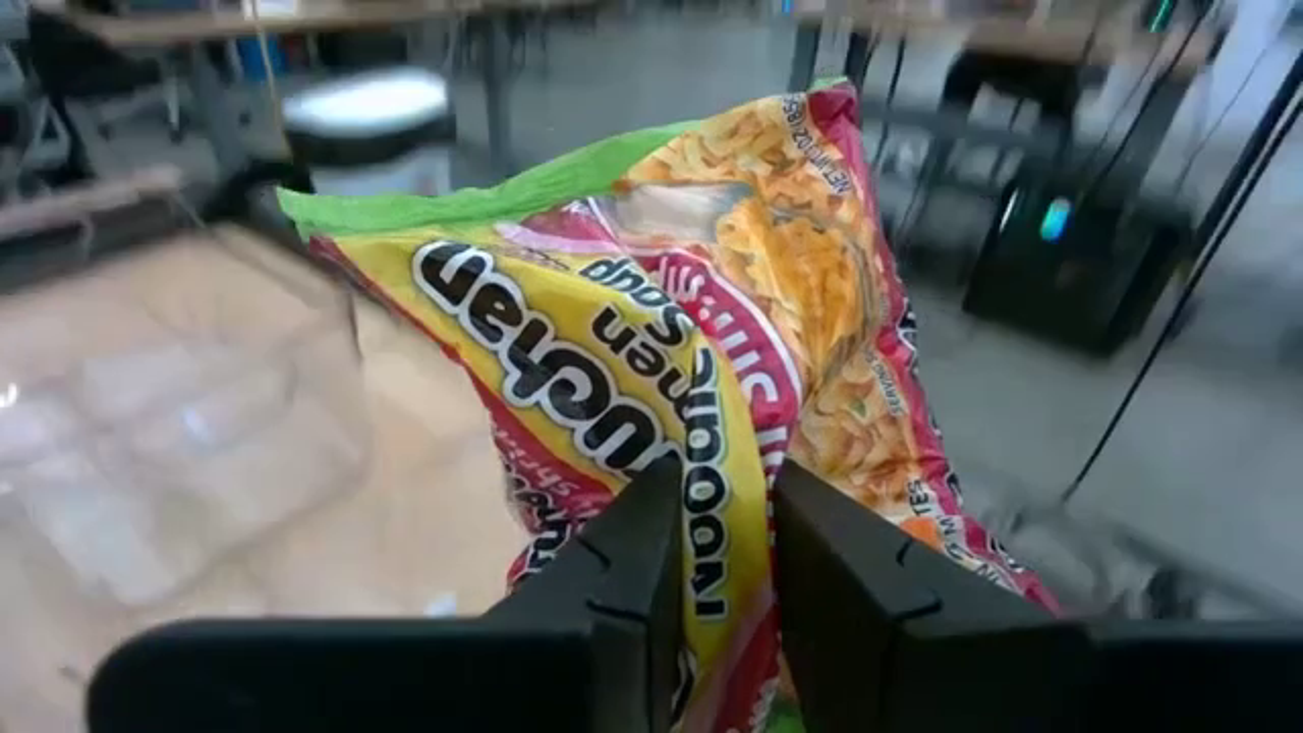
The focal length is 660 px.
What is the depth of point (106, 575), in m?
0.318
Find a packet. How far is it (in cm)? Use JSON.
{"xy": [672, 316], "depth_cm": 9.9}
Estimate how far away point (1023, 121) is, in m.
2.234
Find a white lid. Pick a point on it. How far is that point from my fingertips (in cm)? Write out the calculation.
Where the fingertips would meet: pixel (718, 481), depth: about 10.9 cm
White lid: pixel (377, 102), depth: about 177.9 cm
Forward = object depth - fingertip depth = 177.9 - 10.9 = 167.0 cm
Right of the fingertips: about -76.5 cm
Down from the fingertips: about -74.4 cm
Distance = sqrt(forward^2 + right^2 + down^2) = sqrt(167.0^2 + (-76.5)^2 + (-74.4)^2) = 198.2 cm
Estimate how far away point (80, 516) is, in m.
0.345
